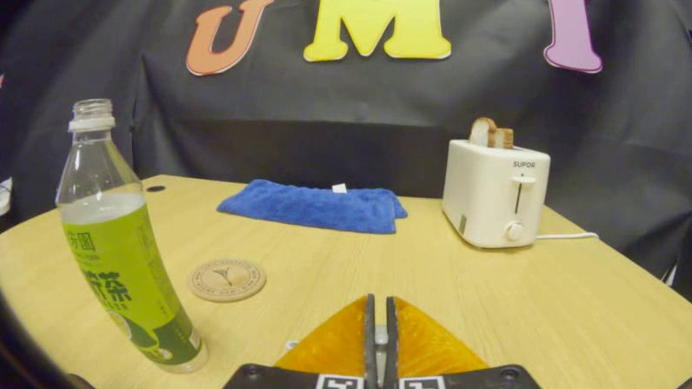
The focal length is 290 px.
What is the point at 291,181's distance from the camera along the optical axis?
0.712m

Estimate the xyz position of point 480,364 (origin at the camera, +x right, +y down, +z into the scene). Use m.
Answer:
(0.046, 0.072, 0.074)

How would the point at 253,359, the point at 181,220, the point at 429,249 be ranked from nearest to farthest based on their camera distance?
the point at 253,359, the point at 429,249, the point at 181,220

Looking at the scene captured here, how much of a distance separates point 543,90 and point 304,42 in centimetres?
60.3

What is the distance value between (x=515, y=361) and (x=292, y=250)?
321 millimetres

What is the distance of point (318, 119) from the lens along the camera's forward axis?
2.110ft

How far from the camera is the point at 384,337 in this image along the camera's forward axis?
10.6 centimetres

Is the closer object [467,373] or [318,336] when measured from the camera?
[467,373]

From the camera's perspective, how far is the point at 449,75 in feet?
1.736

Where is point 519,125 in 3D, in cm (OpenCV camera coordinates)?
(38.3, -17.4, 51.1)

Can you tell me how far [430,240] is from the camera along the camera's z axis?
42.9 cm

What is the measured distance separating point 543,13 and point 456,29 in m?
0.231

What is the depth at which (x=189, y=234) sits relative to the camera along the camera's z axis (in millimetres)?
405

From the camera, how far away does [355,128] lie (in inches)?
24.69

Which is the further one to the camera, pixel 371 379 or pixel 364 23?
pixel 364 23

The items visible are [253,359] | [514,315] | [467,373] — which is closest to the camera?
[467,373]

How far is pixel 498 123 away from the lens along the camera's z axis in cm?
52.5

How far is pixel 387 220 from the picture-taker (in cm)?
49.3

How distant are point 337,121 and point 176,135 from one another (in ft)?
1.963

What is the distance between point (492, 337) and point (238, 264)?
0.303 m

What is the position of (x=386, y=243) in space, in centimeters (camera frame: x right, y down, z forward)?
(6.1, 8.7, 42.0)

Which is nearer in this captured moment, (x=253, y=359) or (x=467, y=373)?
(x=467, y=373)

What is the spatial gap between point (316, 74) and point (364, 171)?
30.1cm
